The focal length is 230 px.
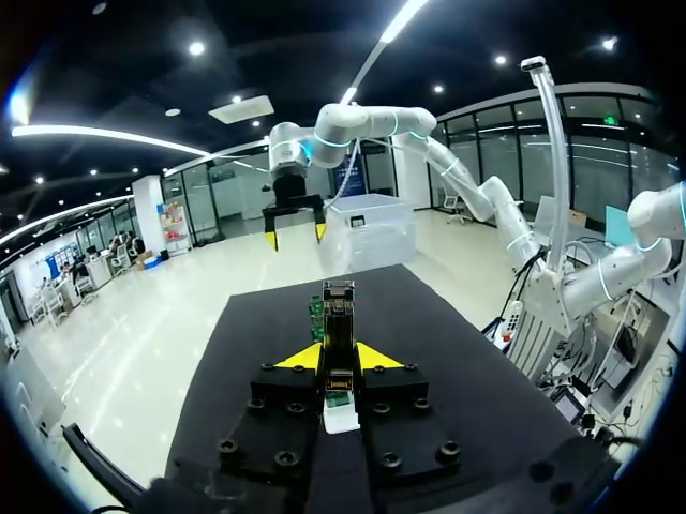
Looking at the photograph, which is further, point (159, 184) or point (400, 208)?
point (159, 184)

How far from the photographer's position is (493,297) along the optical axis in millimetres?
1827

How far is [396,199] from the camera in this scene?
278.3 cm

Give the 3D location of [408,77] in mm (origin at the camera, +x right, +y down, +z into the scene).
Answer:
(982, -2844, 2539)

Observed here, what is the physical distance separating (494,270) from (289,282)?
8.252 ft

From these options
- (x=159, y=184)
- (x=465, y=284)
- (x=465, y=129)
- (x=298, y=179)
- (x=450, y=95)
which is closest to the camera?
(x=298, y=179)

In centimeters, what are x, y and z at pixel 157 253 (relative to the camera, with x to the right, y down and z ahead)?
(-490.1, -19.8, 435.7)

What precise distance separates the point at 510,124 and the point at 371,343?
14.195ft

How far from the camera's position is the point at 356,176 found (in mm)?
4945

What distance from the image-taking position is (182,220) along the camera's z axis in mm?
4698

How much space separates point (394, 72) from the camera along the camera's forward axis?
7.854ft

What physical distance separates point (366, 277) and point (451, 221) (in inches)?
181.23

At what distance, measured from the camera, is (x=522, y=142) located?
8.186 feet

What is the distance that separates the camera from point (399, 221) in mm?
2507

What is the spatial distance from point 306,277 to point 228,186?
395.3 centimetres

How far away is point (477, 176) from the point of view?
3.797m

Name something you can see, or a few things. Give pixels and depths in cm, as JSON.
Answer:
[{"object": "optical module", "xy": [340, 322], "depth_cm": 11.7}]
